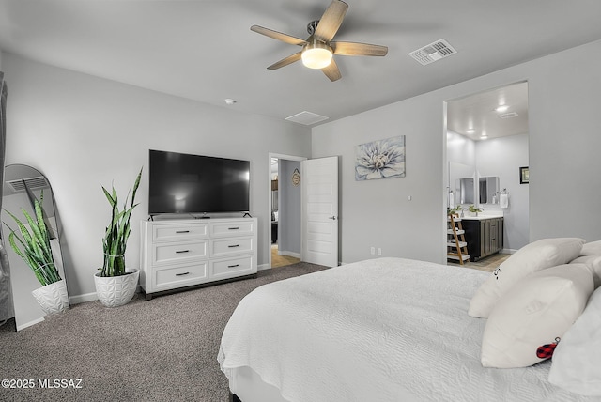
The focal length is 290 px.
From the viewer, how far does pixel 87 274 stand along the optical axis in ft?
10.8

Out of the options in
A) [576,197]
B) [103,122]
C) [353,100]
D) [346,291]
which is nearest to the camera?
[346,291]

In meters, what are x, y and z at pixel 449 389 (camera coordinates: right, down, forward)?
(0.40, 0.50, 0.76)

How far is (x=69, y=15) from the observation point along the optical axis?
2277mm

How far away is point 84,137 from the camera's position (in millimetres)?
3289

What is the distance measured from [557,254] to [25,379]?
2946 millimetres

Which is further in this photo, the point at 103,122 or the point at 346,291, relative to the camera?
the point at 103,122

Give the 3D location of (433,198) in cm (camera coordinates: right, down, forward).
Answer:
(180, -3, 387)

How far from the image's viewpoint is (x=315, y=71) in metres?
3.28

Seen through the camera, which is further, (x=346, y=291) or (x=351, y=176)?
(x=351, y=176)

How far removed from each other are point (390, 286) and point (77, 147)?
3.62 m

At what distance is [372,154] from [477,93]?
160 centimetres

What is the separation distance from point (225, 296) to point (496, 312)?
305cm

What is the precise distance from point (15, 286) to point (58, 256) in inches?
18.4

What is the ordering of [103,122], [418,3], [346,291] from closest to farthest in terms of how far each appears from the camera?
1. [346,291]
2. [418,3]
3. [103,122]

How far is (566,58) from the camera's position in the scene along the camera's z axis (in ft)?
9.29

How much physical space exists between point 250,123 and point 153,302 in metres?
2.99

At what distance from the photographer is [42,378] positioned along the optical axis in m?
1.81

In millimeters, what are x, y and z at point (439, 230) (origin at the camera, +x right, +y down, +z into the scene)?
(1836, 392, 3781)

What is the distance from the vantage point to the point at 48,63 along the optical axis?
120 inches

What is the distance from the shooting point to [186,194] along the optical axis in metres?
3.87

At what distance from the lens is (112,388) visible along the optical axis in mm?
1700

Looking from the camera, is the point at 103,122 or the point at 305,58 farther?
the point at 103,122
